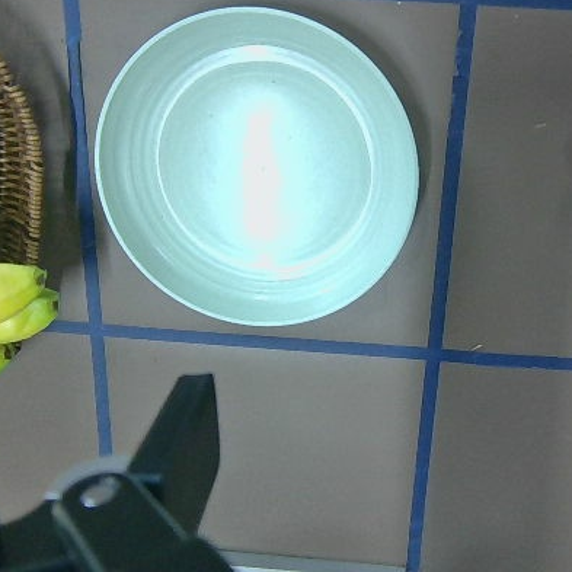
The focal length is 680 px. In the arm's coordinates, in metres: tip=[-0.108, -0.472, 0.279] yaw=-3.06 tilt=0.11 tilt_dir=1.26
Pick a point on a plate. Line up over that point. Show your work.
Plate: at (258, 156)
Where the gripper would land: (417, 156)
Gap right in the image ≈ -0.099 m
Gap up in the image ≈ -0.003 m
Image right, in the arm's axes = (cos(yaw), sin(yaw)) = (cos(-3.06), sin(-3.06)) = (-0.997, -0.082)
Image up, in the arm's axes = (-sin(yaw), cos(yaw)) = (0.082, -0.997)
Move = gap right * image right + gap up * image up = -0.099 * (-0.997, -0.082) + (-0.003) * (0.082, -0.997) = (0.098, 0.011) m
Goal = tip + move = (-0.108, -0.472) + (0.098, 0.011) = (-0.010, -0.461) m
Length of the move = sqrt(0.098^2 + 0.011^2) = 0.099 m
Lined up to begin with (within 0.02 m)? 0.099 >= 0.02, so no
